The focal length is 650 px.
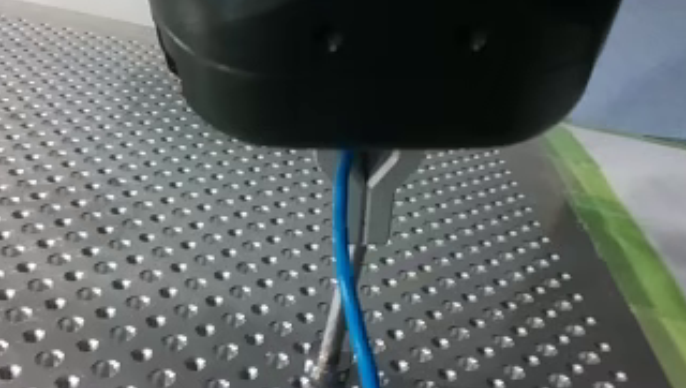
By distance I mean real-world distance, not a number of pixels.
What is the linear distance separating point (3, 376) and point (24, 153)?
177 millimetres

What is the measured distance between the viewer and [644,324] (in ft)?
1.11

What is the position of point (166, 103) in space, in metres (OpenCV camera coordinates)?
(-0.130, -0.066, 0.474)

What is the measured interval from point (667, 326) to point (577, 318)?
5.1 cm

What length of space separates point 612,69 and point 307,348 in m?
0.67

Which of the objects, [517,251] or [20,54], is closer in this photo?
[517,251]

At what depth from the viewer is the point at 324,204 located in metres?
0.38

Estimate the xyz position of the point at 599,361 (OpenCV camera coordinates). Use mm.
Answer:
(116, 76, 302)

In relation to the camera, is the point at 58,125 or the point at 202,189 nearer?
the point at 202,189

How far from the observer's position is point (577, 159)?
555 millimetres

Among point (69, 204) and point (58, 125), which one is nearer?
point (69, 204)

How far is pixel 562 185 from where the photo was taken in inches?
19.36

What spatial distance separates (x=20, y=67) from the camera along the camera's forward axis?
0.47 meters

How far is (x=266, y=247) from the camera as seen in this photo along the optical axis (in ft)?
1.07

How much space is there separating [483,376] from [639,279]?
6.24 inches

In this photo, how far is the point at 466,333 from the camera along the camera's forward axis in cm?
29.9

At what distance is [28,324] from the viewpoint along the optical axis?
0.24 meters

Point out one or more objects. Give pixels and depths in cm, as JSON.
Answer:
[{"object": "thin post", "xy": [331, 346], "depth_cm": 24.6}]
